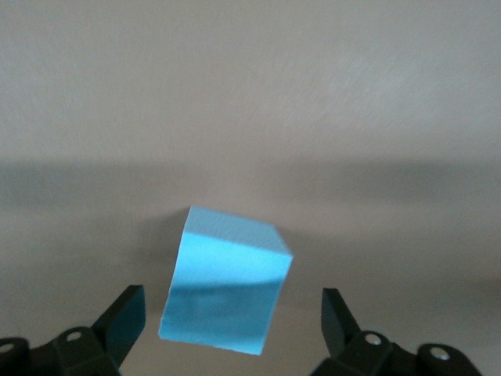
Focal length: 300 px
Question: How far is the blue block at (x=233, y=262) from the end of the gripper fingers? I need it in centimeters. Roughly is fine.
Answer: 3 centimeters.

